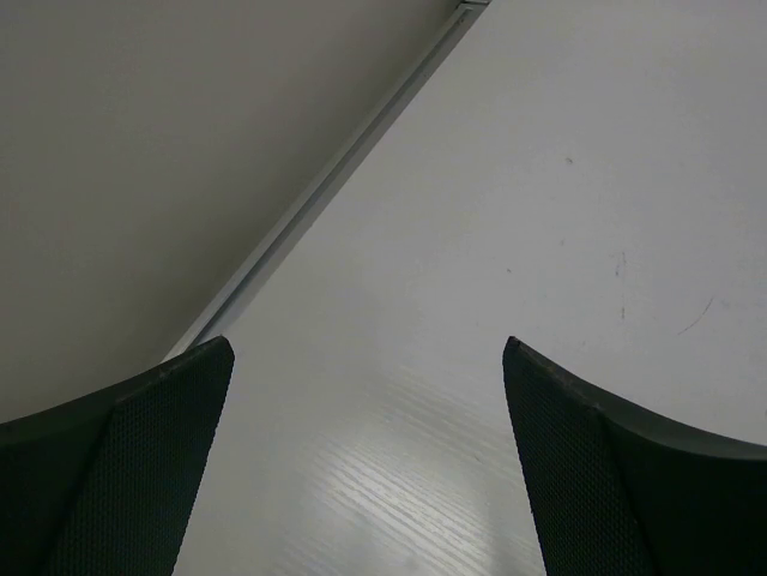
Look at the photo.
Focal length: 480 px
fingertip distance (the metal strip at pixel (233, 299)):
0.225 meters
